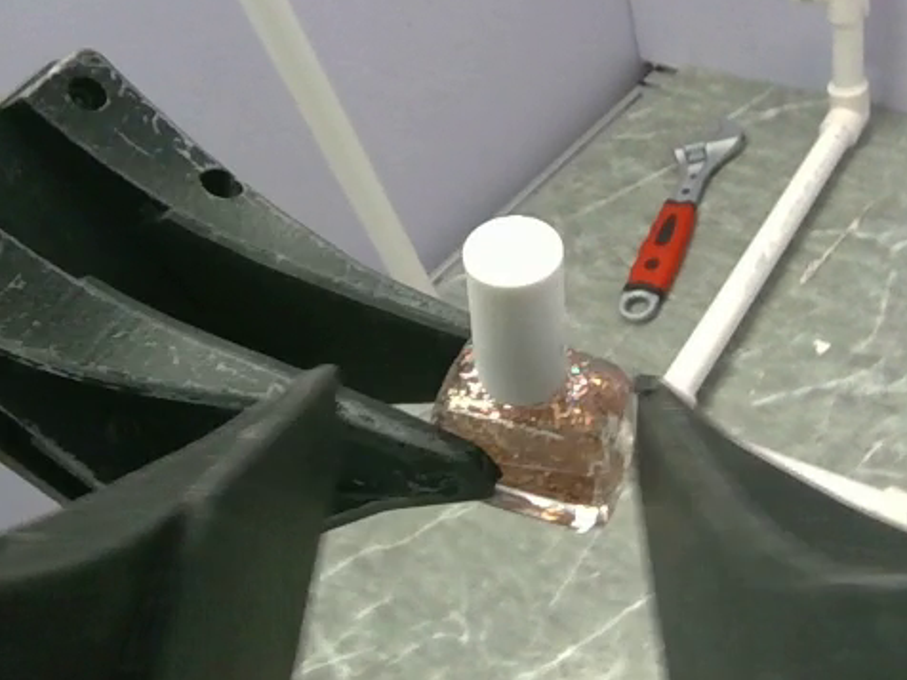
Q1. If you cropped rows off the top of the photo one at a time, which of the white cap seen at (515,244) or the bottle seen at (538,400) would disappear first?
A1. the white cap

Q2. Sorting the bottle seen at (538,400) and the white cap seen at (515,244) by pixel row counted from the top, smallest first, which ends up first in the list: the white cap seen at (515,244) or the bottle seen at (538,400)?
A2. the white cap

